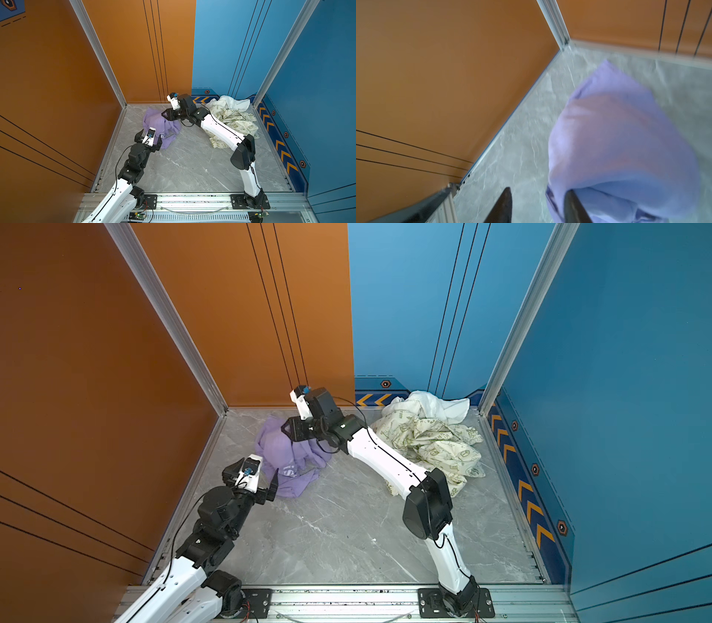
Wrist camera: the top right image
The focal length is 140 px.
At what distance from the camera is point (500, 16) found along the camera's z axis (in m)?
0.45

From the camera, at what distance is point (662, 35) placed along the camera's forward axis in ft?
1.16

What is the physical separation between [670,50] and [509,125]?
52.5cm

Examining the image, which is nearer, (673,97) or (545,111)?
(673,97)

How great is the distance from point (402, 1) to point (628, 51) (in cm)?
57.3

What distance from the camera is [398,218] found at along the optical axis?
155 millimetres

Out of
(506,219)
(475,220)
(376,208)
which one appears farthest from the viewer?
(376,208)

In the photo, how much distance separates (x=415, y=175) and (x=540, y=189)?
1.418ft

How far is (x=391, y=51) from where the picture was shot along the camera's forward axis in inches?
13.52

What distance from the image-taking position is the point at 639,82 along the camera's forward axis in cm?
35.6

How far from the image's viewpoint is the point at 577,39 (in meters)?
0.58

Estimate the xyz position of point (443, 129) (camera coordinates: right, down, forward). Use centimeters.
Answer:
(-30.2, 5.7, 48.5)

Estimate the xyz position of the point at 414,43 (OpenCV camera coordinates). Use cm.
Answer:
(-29.4, -15.5, 35.9)

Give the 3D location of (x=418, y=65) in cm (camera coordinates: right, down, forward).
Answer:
(-30.0, -11.3, 38.1)

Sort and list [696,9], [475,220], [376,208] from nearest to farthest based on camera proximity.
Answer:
[696,9], [475,220], [376,208]

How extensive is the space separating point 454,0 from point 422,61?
16.8 centimetres

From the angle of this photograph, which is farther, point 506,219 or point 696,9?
point 696,9

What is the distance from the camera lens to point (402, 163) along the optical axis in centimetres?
45.2

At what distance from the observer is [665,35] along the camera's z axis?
348 millimetres

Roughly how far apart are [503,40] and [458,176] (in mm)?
530

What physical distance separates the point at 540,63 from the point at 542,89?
14.6 centimetres

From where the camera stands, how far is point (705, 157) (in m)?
0.24

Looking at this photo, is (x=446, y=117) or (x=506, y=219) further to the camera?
(x=446, y=117)
